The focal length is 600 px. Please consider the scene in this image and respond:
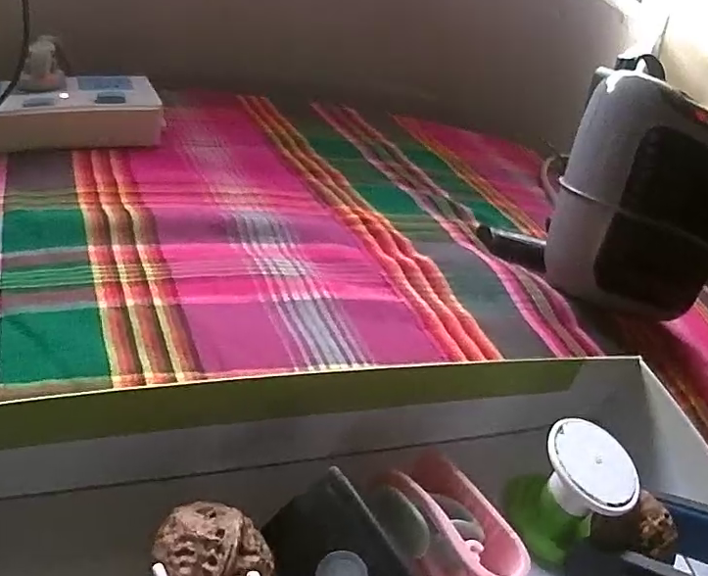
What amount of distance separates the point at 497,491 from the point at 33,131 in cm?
29.5

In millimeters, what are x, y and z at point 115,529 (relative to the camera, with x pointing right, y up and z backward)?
(-59, -59, -132)

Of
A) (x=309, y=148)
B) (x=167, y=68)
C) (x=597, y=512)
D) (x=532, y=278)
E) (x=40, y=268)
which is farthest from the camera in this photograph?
(x=167, y=68)

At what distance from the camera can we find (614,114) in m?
0.278

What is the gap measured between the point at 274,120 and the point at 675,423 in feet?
1.106

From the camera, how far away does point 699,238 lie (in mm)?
309

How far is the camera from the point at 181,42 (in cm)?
47.2

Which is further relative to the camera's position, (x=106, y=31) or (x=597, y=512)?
(x=106, y=31)

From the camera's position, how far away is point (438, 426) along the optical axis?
0.188m

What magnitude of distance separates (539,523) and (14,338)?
0.595 feet

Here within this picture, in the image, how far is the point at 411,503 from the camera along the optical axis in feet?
0.493

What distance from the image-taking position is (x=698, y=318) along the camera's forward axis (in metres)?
0.404

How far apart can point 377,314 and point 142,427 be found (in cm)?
13.1

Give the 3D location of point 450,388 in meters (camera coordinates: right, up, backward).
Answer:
(0.030, -0.029, -0.180)

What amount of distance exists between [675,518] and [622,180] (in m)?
0.172

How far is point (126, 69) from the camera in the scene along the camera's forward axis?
0.461 m

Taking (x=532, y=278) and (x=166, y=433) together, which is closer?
(x=166, y=433)

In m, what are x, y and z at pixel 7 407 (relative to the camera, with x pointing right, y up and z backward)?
(-0.075, -0.024, -0.115)

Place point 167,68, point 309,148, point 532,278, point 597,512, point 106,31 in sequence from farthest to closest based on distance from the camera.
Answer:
point 167,68
point 106,31
point 309,148
point 532,278
point 597,512

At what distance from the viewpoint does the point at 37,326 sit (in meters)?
0.186

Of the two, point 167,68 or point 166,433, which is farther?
point 167,68

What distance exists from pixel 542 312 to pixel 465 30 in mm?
387

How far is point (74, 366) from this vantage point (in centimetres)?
17.5
